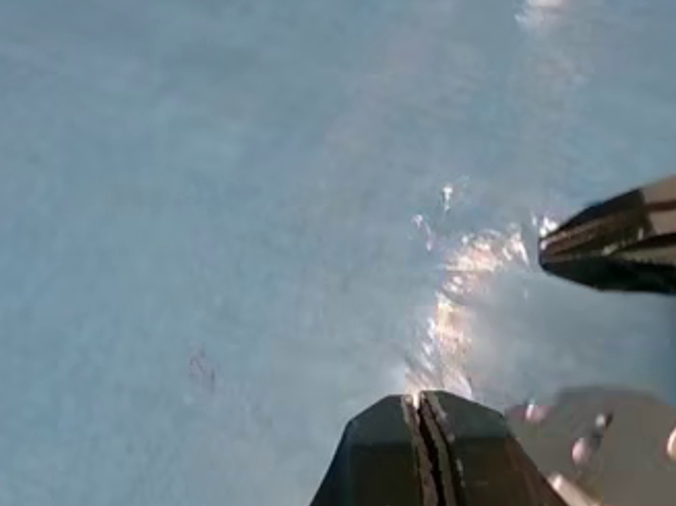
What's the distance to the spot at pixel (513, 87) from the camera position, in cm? Approximately 38.0 cm.
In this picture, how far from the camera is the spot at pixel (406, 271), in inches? Approximately 11.1 in.
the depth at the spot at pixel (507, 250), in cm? Approximately 29.8 cm.
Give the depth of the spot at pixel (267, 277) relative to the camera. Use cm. Approximately 26.7 cm.
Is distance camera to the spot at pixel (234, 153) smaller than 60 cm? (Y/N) Y.
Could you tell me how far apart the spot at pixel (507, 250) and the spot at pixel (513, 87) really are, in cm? Approximately 11.3 cm.
